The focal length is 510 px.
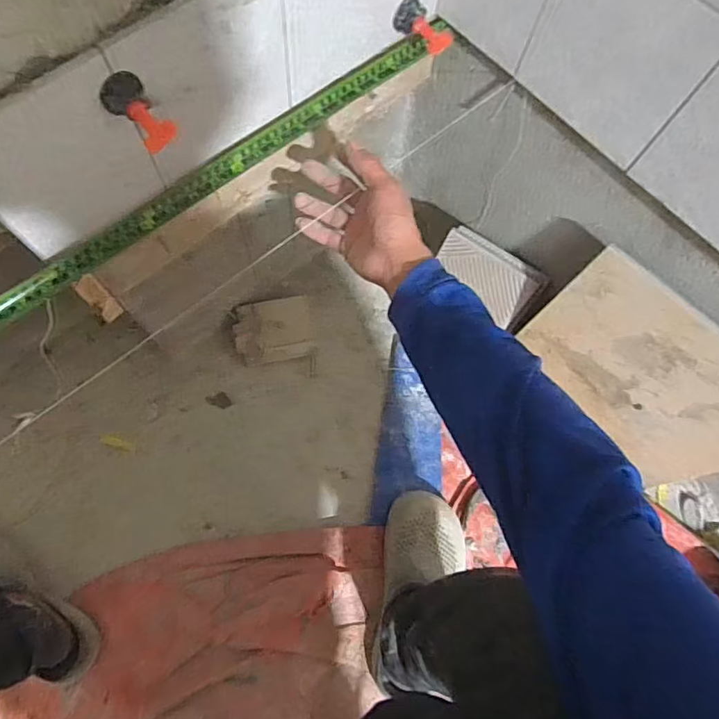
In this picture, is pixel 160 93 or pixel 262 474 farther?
pixel 262 474

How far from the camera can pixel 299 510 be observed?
2.488 feet

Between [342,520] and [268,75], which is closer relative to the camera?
[268,75]

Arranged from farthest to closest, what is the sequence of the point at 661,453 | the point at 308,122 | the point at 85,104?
the point at 661,453 → the point at 308,122 → the point at 85,104

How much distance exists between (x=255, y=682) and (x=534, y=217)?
0.722m

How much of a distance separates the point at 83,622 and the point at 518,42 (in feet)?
2.851

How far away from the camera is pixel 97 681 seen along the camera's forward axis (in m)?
0.673

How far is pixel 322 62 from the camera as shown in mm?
492

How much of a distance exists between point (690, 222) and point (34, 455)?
0.890m

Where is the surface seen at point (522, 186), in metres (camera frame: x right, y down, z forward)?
(0.204, -0.220, 0.667)

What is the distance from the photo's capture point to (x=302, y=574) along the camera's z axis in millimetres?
719

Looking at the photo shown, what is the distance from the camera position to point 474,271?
0.766m

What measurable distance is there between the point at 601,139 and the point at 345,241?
0.265 meters

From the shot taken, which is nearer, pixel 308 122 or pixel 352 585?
pixel 308 122

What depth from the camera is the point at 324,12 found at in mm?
446

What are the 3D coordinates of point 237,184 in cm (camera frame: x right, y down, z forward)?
(-13.5, -19.0, 55.0)

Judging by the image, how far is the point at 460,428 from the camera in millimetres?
392

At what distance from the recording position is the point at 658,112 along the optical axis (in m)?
0.455

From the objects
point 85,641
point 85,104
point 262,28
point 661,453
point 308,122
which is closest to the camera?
point 85,104

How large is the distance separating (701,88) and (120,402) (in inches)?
31.53

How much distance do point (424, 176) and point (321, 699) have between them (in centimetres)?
76.8

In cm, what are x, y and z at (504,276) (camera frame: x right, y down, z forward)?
(20.6, -11.9, 75.1)

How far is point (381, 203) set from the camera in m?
0.448
